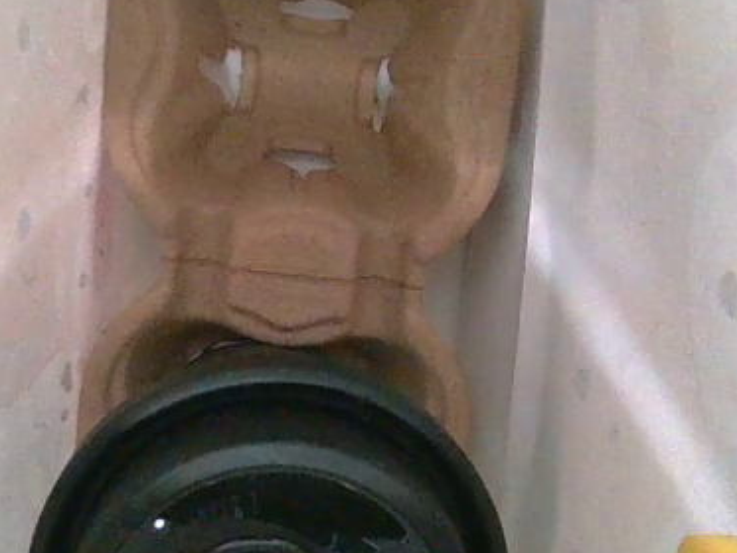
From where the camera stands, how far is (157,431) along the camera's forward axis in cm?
13.3

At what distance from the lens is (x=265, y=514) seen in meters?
0.128

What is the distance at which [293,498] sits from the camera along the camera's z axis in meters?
0.129

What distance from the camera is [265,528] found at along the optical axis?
12.8 centimetres

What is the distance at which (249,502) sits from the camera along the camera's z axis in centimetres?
12.8
